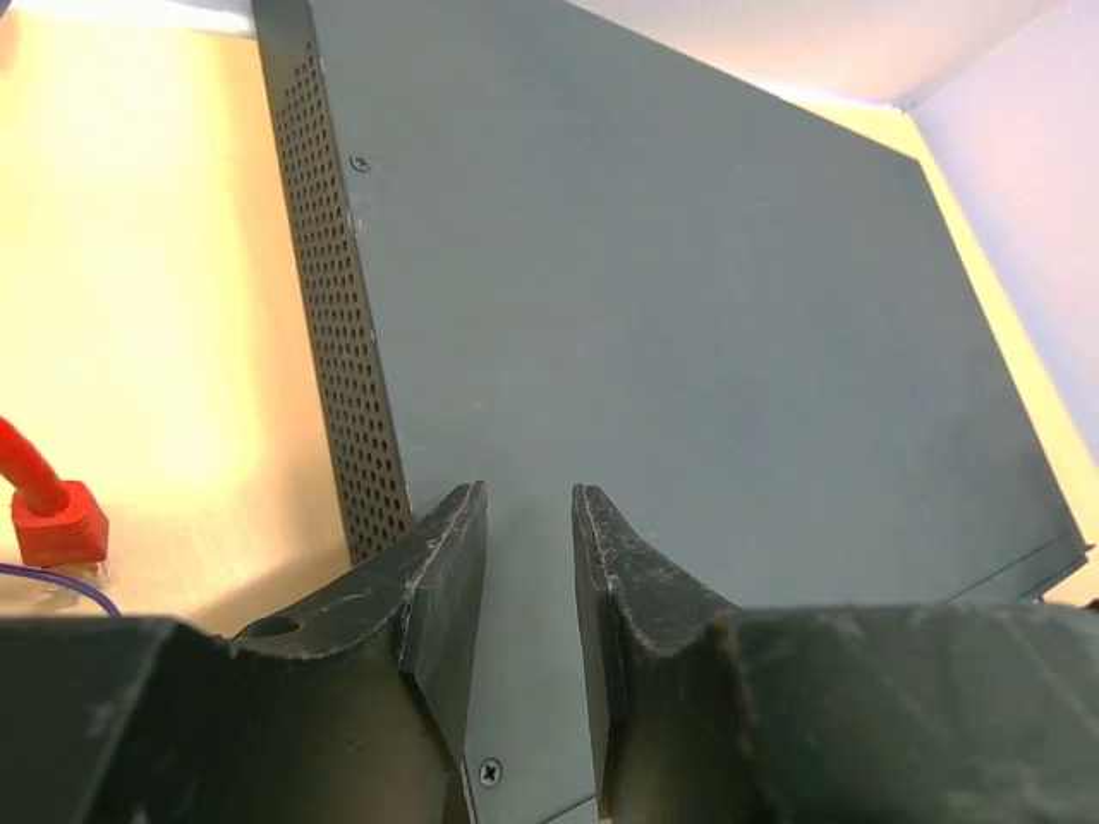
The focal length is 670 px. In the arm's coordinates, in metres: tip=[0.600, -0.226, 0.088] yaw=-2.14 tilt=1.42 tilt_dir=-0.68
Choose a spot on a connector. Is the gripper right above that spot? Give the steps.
Connector: pixel (62, 527)
Where the gripper would land: (487, 518)
Offset right in the image ≈ -0.083 m
Offset up in the image ≈ -0.017 m
Image right, in the arm's axes = (cos(yaw), sin(yaw)) = (cos(-2.14), sin(-2.14)) = (-0.539, -0.842)
Image up, in the arm's axes = (-sin(yaw), cos(yaw)) = (0.842, -0.539)
Move = offset right * image right + offset up * image up = -0.083 * (-0.539, -0.842) + (-0.017) * (0.842, -0.539) = (0.030, 0.079) m
Target = tip + move = (0.600, -0.226) + (0.030, 0.079) = (0.630, -0.147) m
Distance to move = sqrt(0.030^2 + 0.079^2) = 0.085 m
Lined up (within 0.02 m)? 0.085 >= 0.02, so no
